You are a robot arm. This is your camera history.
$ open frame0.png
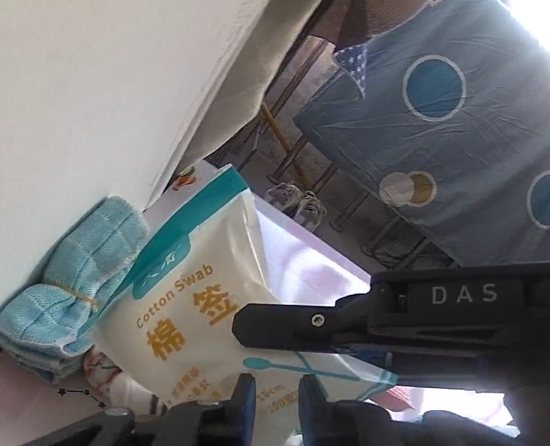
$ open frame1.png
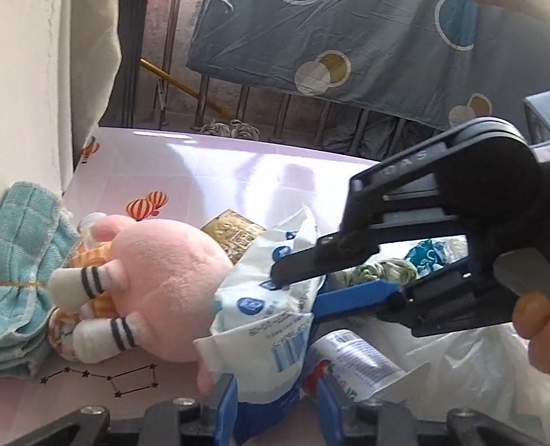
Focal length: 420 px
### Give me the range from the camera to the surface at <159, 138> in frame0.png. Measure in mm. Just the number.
334

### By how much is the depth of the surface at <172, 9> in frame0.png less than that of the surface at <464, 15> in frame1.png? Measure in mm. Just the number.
1032

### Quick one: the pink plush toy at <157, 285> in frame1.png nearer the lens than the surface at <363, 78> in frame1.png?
Yes.

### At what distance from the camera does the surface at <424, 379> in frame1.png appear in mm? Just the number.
233

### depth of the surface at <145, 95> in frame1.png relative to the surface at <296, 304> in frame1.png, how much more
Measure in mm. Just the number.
1227

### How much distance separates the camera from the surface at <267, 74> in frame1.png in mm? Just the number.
1391

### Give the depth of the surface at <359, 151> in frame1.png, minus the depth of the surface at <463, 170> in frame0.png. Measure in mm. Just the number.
268

